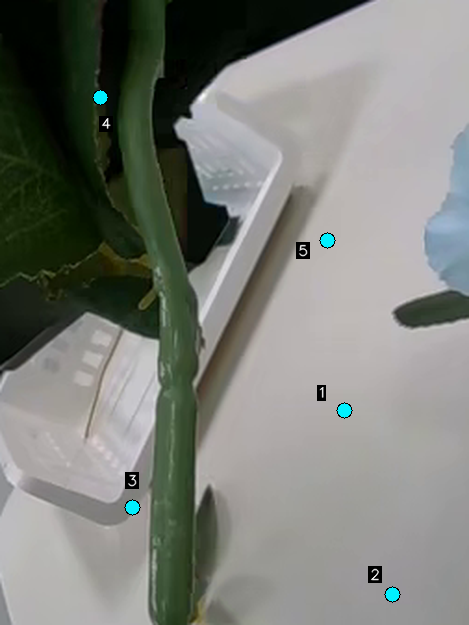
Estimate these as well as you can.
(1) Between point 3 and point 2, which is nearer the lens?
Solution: Point 2.
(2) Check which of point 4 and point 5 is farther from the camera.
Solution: Point 5.
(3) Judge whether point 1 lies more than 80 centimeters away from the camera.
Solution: No.
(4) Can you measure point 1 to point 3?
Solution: 21.7 centimeters.
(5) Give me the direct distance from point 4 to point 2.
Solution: 33.3 centimeters.
